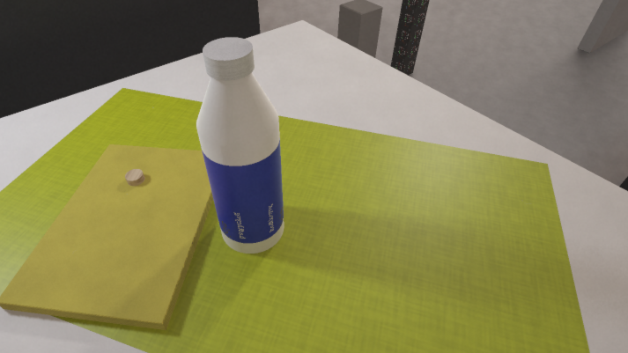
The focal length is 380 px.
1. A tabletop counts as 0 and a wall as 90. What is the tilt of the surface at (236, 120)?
66°
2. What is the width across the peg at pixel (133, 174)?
1.7 cm
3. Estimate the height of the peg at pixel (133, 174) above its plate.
0.7 cm
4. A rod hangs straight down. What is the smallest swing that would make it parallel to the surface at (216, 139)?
23°
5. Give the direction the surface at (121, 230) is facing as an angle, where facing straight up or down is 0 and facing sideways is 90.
0°
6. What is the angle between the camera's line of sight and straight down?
45°
